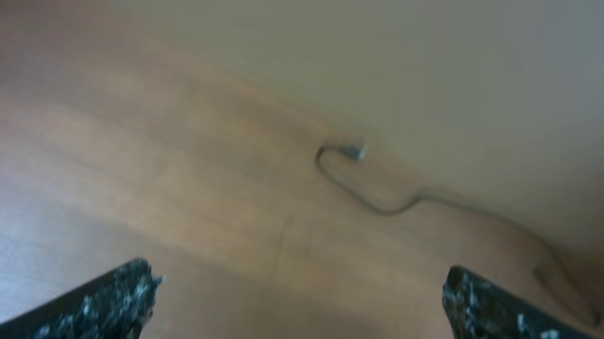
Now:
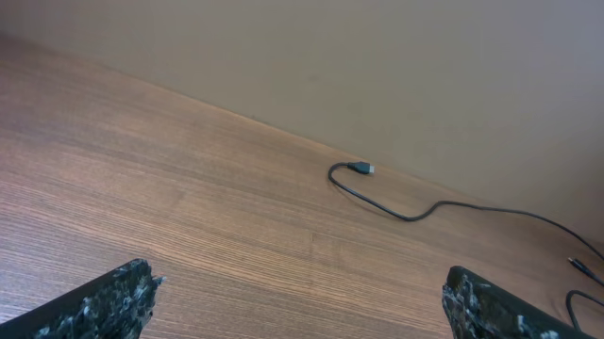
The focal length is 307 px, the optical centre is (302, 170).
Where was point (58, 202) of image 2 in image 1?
[41, 167]
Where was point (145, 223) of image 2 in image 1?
[124, 196]
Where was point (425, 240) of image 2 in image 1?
[396, 235]
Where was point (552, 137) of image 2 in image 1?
[547, 148]
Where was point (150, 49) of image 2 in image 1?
out of view
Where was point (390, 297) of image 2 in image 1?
[347, 289]
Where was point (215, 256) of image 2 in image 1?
[188, 235]
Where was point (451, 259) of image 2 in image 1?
[417, 256]
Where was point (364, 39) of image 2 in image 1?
[375, 20]
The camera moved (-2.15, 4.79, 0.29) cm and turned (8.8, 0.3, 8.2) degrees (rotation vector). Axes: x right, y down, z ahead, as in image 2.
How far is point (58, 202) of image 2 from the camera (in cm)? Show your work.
Match in image 1: (41, 167)
Lens distortion: small
Without the rotation = (41, 167) rotated by (-8.8, -0.3, -8.2) degrees = (39, 253)
Disparity in y = 253 - 202 = 51 px
Pixels from centre = 253 - 170 = 83 px
Depth = (focal length * move down - pixels from centre * move ahead) / disparity = (307 * 4.79 - 83 * 0.29) / 51 = (1470.53 - 24.07) / 51 = 1446.46 / 51 = 28.4 cm
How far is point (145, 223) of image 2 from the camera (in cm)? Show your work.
Match in image 1: (124, 196)
Lens distortion: small
Without the rotation = (124, 196) rotated by (-8.8, -0.3, -8.2) degrees = (125, 271)
Disparity in y = 271 - 223 = 48 px
Pixels from centre = 271 - 170 = 101 px
Depth = (focal length * move down - pixels from centre * move ahead) / disparity = (307 * 4.79 - 101 * 0.29) / 48 = (1470.53 - 29.29) / 48 = 1441.24 / 48 = 30.0 cm
